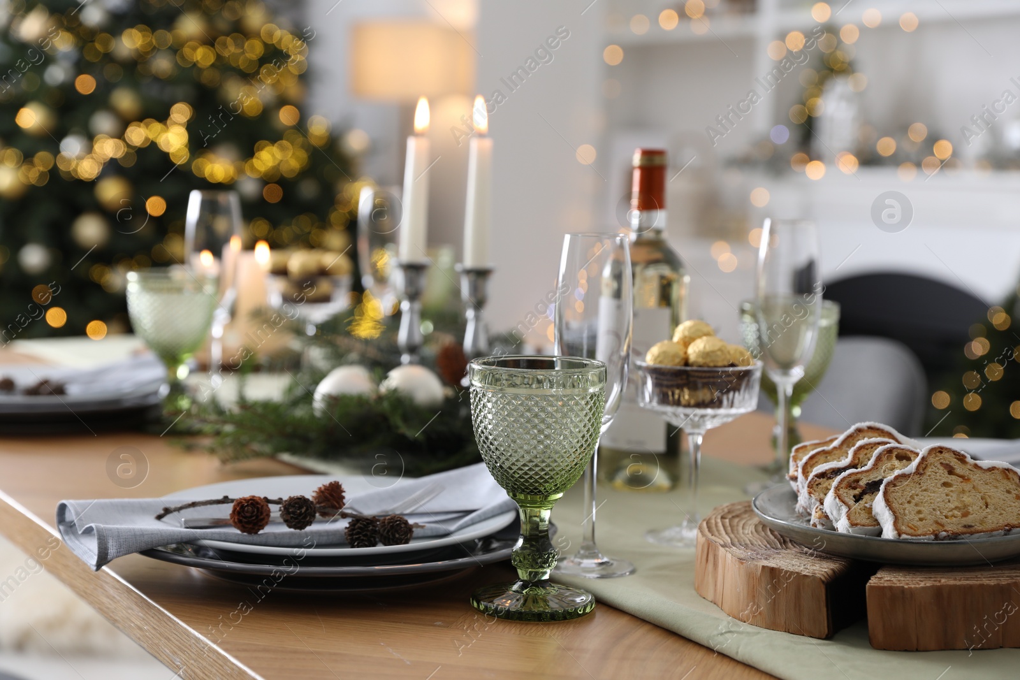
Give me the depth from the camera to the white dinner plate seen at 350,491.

43.1 inches

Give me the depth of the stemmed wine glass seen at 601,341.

39.3 inches

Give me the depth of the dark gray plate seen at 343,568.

36.2 inches

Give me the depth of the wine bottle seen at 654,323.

47.0 inches

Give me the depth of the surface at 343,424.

48.6 inches

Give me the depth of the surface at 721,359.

41.0 inches

